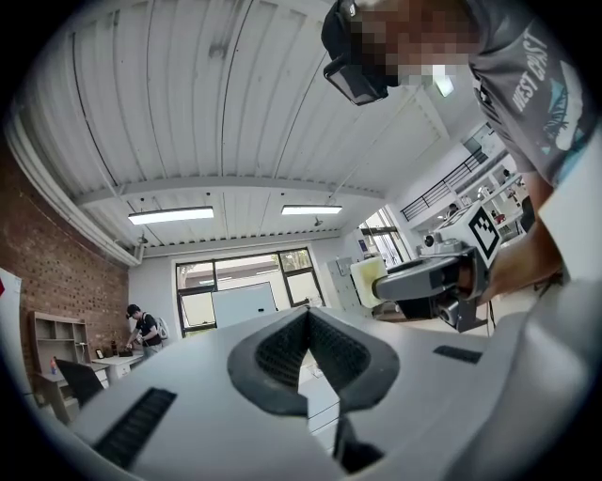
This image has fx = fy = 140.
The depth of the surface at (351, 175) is 2.35 metres.
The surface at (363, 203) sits 3.50 metres from the camera.
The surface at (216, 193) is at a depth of 1.88 metres.
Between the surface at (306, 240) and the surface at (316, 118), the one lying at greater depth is the surface at (306, 240).
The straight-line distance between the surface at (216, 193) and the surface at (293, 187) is 1.17 metres.
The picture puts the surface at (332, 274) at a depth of 3.50 metres.
